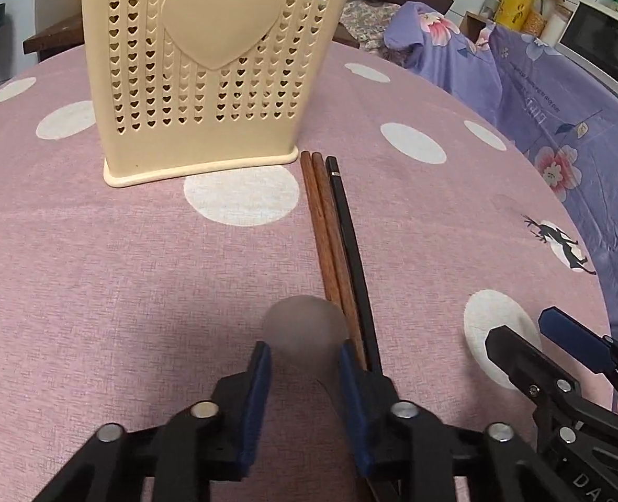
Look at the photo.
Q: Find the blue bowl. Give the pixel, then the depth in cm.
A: not in this picture
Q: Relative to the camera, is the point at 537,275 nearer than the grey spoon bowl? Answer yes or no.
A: no
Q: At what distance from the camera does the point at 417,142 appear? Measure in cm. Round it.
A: 29
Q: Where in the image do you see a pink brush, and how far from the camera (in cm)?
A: pink brush not found
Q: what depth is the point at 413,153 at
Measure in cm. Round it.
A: 27
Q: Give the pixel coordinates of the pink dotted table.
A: 43,242
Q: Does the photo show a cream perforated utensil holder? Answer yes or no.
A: yes
